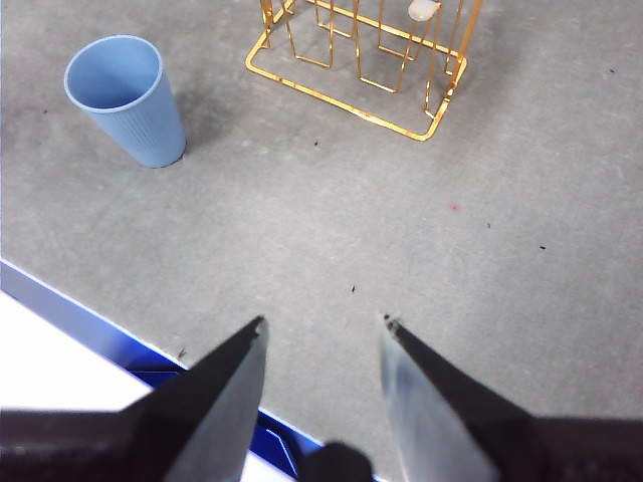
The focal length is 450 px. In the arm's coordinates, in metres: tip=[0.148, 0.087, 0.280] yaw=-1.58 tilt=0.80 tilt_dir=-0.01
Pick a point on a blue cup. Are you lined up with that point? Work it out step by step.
Blue cup: pixel (117, 80)
Spot straight below the gripper: (323, 405)
Offset right in the image ≈ -0.200 m
Offset up in the image ≈ 0.279 m
Image right, in the arm's axes = (cos(yaw), sin(yaw)) = (cos(-1.58), sin(-1.58)) = (-0.009, -1.000)
Image up, in the arm's axes = (-sin(yaw), cos(yaw)) = (1.000, -0.009)
Move = offset right * image right + offset up * image up = -0.200 * (-0.009, -1.000) + 0.279 * (1.000, -0.009) = (0.281, 0.197) m
Target = tip + move = (0.148, 0.087) + (0.281, 0.197) = (0.429, 0.284) m
Distance to move = sqrt(0.281^2 + 0.197^2) = 0.343 m
Lined up (within 0.02 m)? 0.343 >= 0.02, so no
